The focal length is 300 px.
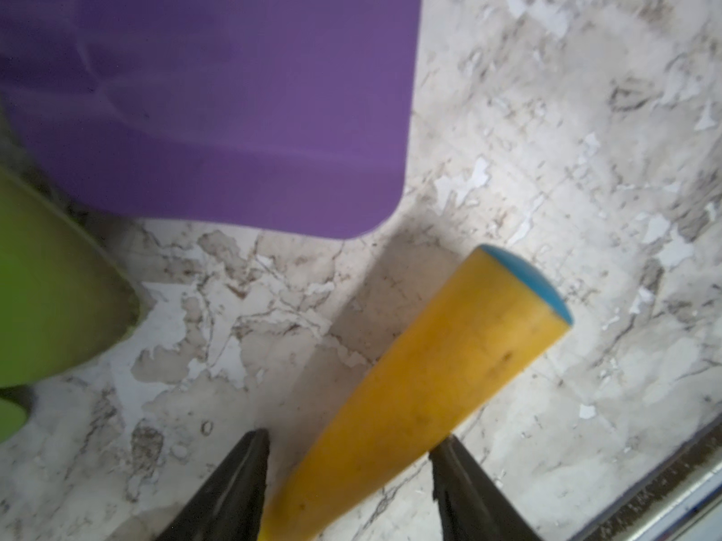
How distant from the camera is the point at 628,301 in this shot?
109 millimetres

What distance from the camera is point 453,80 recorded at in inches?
3.24

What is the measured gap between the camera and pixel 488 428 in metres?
0.11

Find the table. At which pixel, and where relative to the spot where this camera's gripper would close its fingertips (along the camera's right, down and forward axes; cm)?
(613, 233), offset (8.5, -6.3, 0.7)

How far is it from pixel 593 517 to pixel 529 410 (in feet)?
0.21

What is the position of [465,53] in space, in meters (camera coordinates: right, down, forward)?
(0.027, -0.053, 0.081)

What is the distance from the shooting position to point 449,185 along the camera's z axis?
0.290ft

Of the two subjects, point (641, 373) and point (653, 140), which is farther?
point (641, 373)

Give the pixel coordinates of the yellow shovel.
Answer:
(426,374)

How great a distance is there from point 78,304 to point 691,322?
0.620 feet

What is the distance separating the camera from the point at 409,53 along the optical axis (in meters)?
0.08

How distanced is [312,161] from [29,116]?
0.06 m

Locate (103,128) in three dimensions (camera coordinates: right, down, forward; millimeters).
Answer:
(-59, -31, 67)

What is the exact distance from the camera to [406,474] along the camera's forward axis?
108mm

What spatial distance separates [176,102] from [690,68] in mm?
141

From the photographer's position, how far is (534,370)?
0.353ft

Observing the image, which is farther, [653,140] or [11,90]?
[653,140]

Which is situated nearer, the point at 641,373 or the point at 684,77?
the point at 684,77

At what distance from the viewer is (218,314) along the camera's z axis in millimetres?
85
